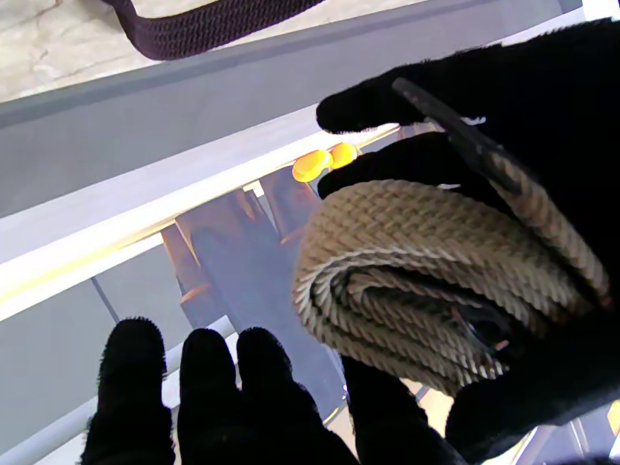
Is point (226, 136) further away from the camera than point (0, 315)? yes
Which is nearer in depth, point (109, 169) or point (534, 206)? point (534, 206)
Tell me if point (126, 216) is nearer to the camera than 70 centimeters. yes
I want the one farther from the camera, point (427, 288) or point (24, 276). point (24, 276)
What's the distance between point (126, 216) and point (109, 169)? Measure in centimetres. 4.4 centimeters
